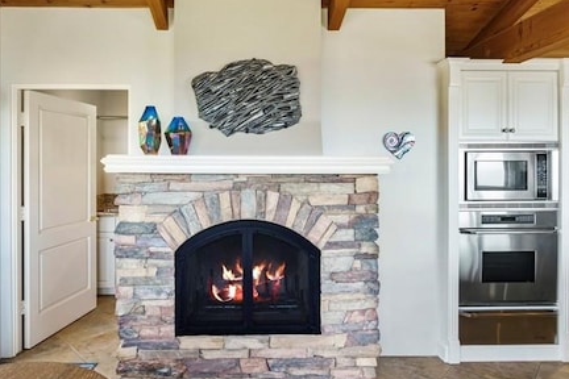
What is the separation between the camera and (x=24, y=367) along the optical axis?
1292mm

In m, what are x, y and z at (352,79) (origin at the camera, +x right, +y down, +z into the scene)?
(0.51, -0.86, 3.00)

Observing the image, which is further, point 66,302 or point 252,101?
point 66,302

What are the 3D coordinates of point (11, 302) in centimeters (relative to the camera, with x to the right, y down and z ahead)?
(-211, 86, 282)

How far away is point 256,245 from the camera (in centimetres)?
265

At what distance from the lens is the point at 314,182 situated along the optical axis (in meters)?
2.55

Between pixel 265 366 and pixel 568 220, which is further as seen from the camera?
pixel 568 220

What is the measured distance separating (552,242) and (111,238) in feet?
12.8

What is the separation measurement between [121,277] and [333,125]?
6.11 feet

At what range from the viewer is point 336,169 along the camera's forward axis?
2.47 meters

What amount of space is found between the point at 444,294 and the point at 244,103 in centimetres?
206

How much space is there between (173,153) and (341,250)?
1281 millimetres

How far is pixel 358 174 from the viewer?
2.59 metres

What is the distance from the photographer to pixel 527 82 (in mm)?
3019

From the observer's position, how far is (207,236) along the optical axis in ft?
8.20

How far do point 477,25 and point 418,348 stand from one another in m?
2.64

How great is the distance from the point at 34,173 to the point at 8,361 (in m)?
1.43

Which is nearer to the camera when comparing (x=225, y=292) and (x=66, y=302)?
(x=225, y=292)

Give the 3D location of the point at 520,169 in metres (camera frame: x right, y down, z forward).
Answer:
(1.73, -0.16, 3.04)

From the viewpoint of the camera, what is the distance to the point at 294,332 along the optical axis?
257 centimetres

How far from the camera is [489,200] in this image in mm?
3020
